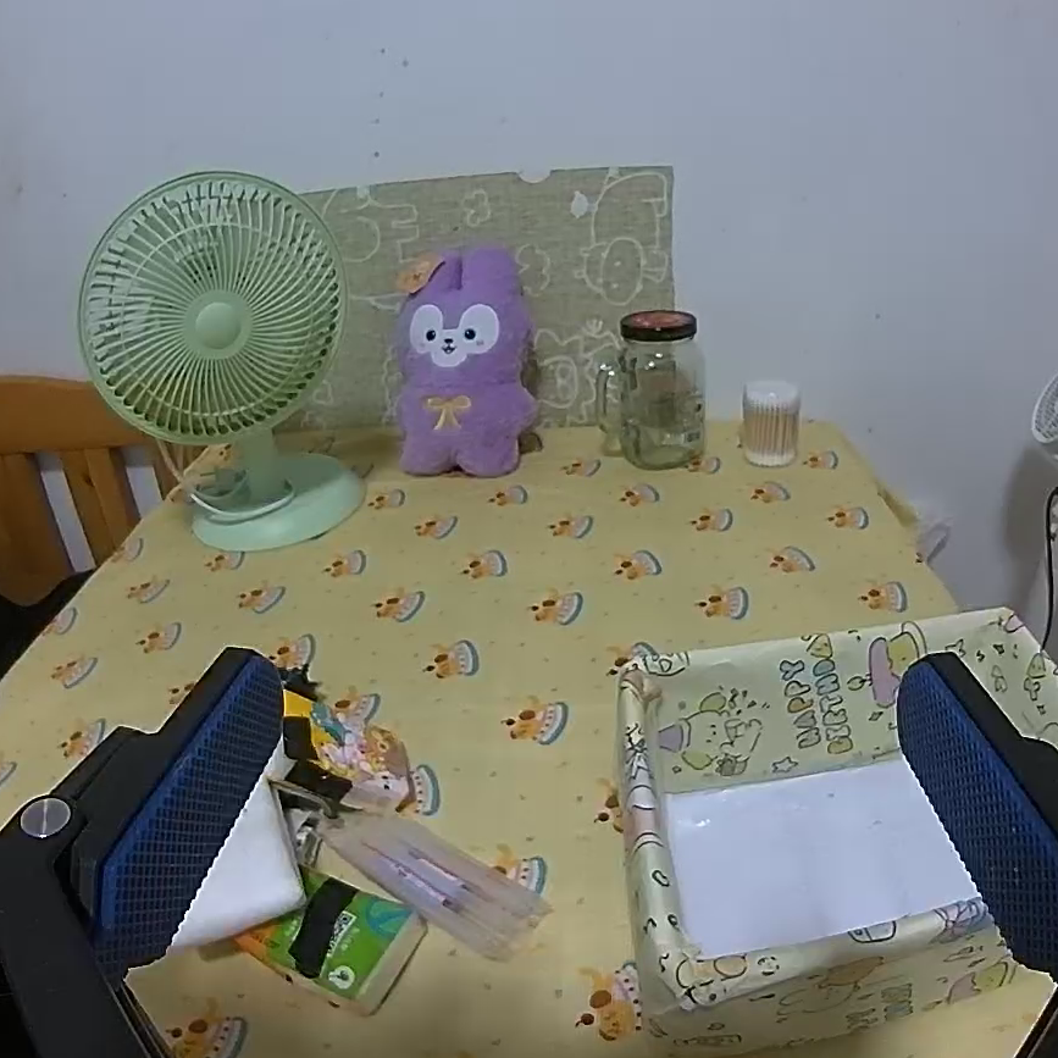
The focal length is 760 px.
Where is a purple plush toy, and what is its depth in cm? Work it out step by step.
Location: (461, 327)
Edge pixels: (468, 248), (468, 472)
Span in pixels = 472 − 248 = 224 px
True span ≈ 22.5 cm
Depth = focal length × true span / span in pixels = 760 × 22.5 / 224 = 76.3 cm
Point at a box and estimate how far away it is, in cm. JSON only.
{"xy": [780, 740], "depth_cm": 33.2}
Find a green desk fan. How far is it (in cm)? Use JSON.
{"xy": [211, 293], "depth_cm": 48.8}
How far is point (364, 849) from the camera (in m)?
0.302
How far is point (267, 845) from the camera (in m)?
0.277
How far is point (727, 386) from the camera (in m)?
0.812
